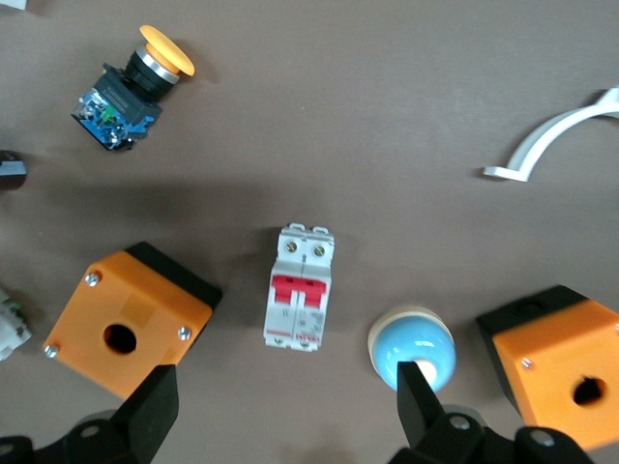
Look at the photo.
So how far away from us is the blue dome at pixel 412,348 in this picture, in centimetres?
About 25.3 cm.
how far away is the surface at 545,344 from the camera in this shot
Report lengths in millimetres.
About 231 mm.
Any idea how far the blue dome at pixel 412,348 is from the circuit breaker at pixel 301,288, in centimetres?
About 9.6 cm.
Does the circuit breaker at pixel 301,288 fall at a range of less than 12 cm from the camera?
No.
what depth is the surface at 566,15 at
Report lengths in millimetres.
About 244 mm.
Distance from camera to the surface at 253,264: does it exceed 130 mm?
Yes.
